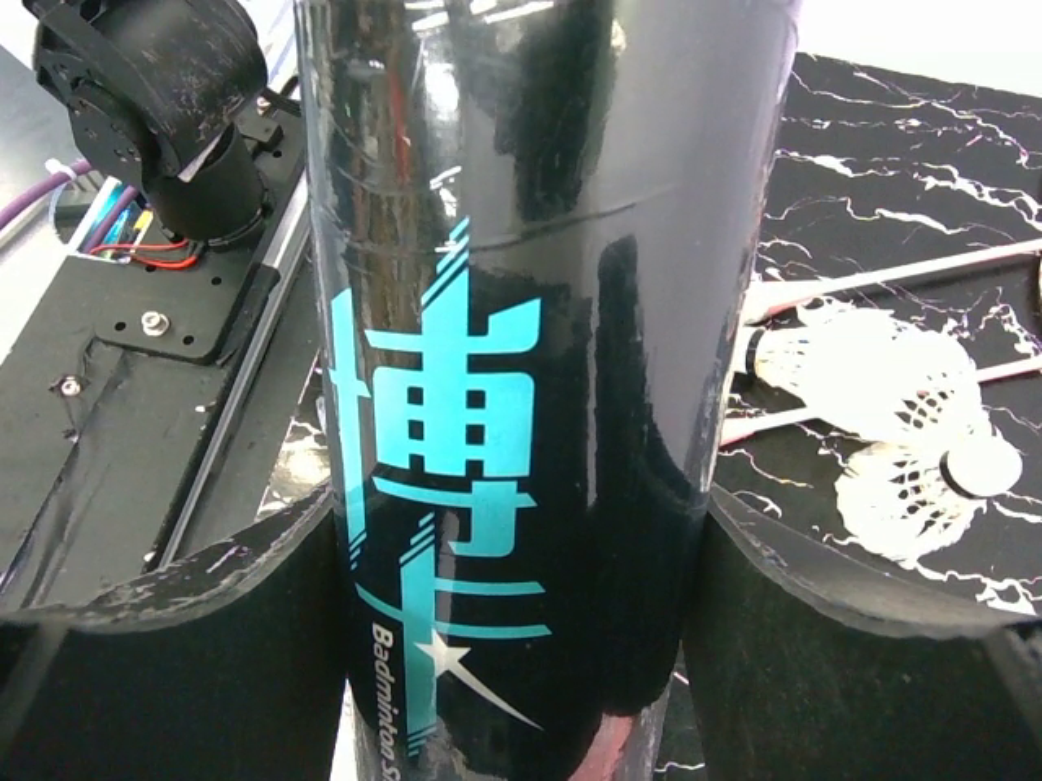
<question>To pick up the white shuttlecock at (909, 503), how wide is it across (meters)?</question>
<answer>roughly 0.052 m</answer>
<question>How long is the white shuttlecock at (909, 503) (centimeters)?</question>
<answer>About 8.8 cm.</answer>
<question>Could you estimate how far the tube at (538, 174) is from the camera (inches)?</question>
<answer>2.6 in or so.</answer>
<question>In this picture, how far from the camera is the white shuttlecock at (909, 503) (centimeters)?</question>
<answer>Maybe 31.2 cm.</answer>
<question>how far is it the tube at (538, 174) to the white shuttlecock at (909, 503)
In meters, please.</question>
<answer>Straight line: 0.318 m.</answer>
